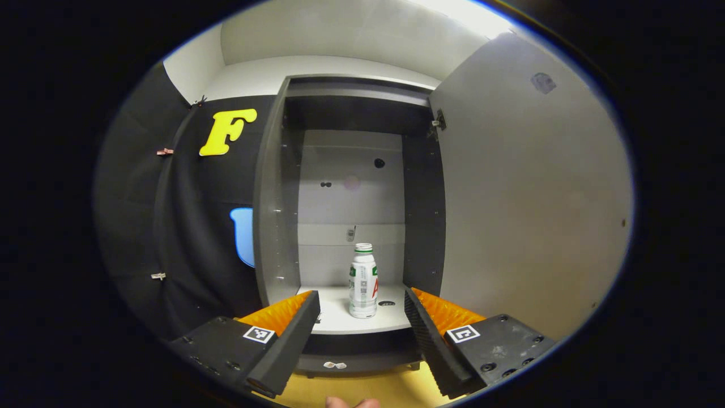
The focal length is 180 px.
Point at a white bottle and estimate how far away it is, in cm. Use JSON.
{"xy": [363, 280], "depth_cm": 36.1}
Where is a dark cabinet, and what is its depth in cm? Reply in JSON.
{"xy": [272, 226], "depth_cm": 31.9}
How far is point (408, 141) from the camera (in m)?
0.545
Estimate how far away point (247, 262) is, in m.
0.621
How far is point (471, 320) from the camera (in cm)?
7.6
